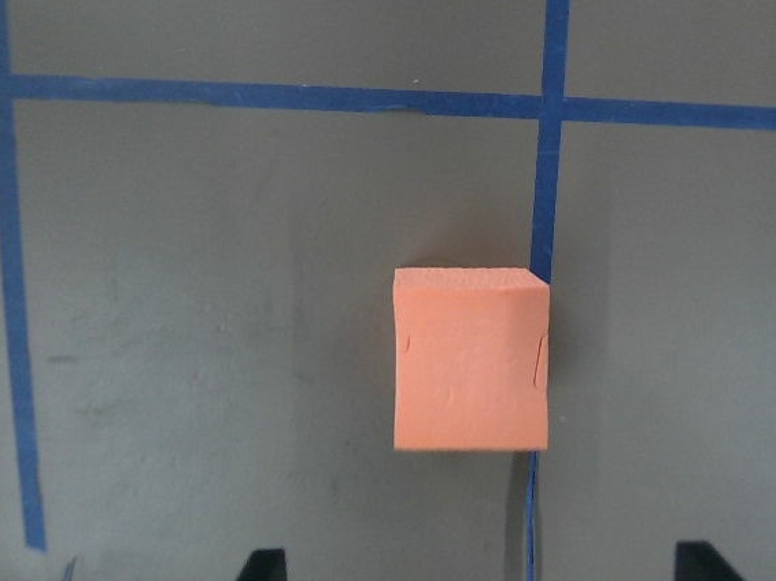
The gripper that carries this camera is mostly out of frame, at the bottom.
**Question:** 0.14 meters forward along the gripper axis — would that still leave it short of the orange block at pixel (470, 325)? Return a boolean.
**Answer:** false

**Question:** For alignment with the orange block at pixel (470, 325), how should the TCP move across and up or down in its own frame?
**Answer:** 0.003 meters to the right, 0.052 meters up

